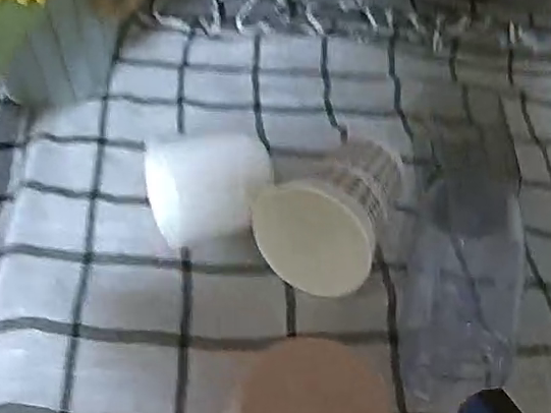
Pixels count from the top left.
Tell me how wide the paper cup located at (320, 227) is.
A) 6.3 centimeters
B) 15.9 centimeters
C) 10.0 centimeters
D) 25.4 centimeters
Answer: A
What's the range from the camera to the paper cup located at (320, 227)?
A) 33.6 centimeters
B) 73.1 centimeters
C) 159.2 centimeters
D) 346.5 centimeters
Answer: A
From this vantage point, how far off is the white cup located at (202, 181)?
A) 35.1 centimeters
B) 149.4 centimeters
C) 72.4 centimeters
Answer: A
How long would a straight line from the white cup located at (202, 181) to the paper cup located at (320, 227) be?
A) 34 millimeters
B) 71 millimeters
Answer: B
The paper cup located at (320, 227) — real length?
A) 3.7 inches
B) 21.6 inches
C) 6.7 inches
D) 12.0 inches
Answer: A
